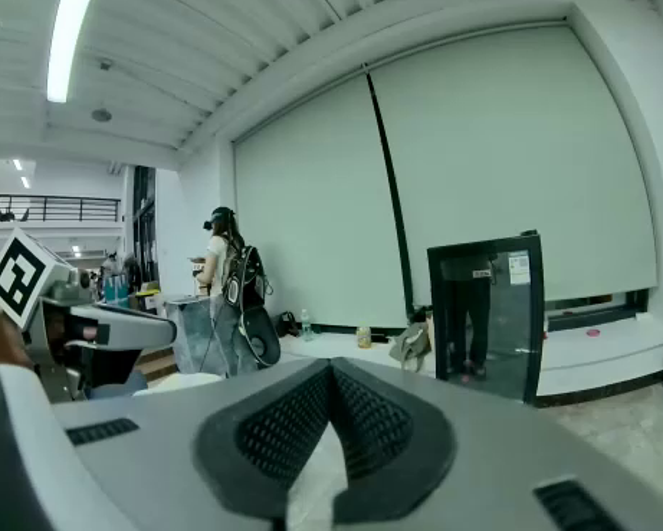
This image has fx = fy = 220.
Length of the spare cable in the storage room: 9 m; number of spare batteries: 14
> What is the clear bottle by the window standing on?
The clear bottle is standing on the white window ledge.
> The fridge at pixel (488, 314) further away than the spot at pixel (285, 140)? Yes or no?
no
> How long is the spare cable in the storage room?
9 m
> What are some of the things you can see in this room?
There is a person wearing a headset and a backpack, a small glass-door cabinet, large window blinds, a bottle, and a black gripper.
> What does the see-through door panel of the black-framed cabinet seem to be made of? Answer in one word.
Glass
